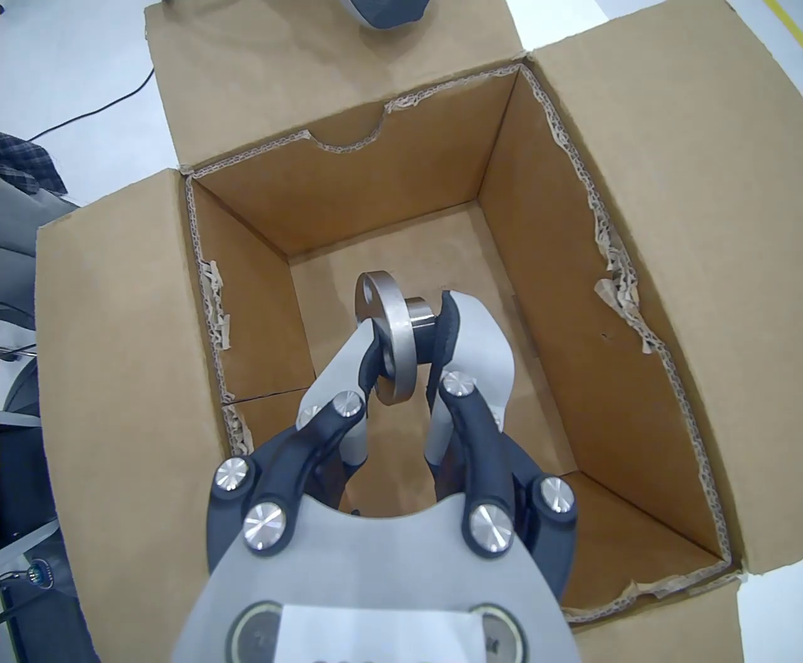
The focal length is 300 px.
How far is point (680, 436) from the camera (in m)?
0.143
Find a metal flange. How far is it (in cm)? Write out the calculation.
Position in the image: (391, 341)
Opposite edges: (371, 272), (405, 400)
Apparent size = sqrt((405 - 371)^2 + (400 - 272)^2) = 132 px
True size ≈ 5.3 cm
Distance = focal length * true size / apparent size = 300 * 5.3 / 132 = 12.0 cm
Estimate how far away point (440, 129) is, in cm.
20.6
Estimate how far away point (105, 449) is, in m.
0.161
